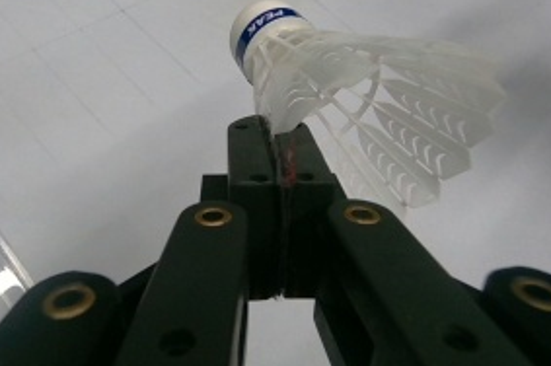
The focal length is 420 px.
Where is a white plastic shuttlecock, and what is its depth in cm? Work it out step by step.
Pixel: (400, 150)
Edge pixels: (238, 63), (473, 145)
Span in the image = √((473 − 238)² + (145 − 63)²) = 249 px
Real span ≈ 7.1 cm
Distance = focal length × real span ÷ span in the image = 420 × 7.1 ÷ 249 = 12.0 cm
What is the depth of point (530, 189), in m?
0.257
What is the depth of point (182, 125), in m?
0.231
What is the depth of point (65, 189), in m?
0.200
